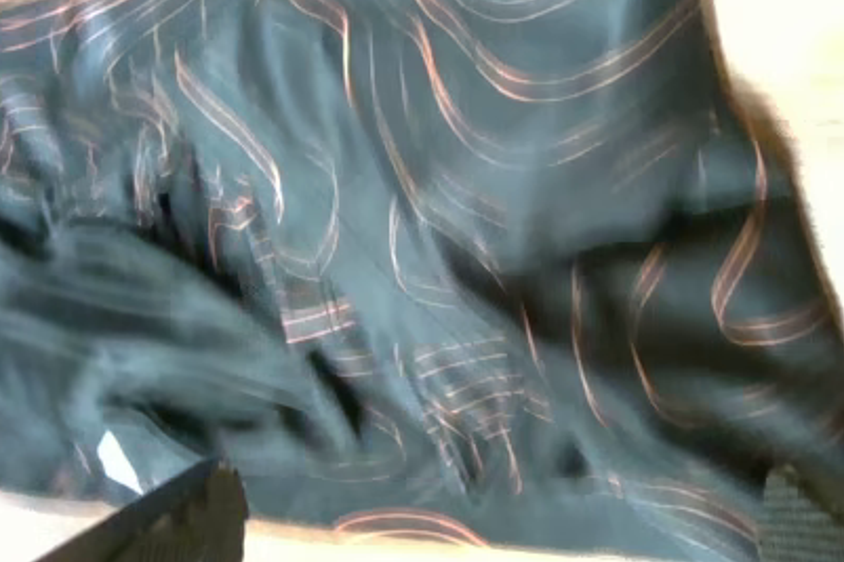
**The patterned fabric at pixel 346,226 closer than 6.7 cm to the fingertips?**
no

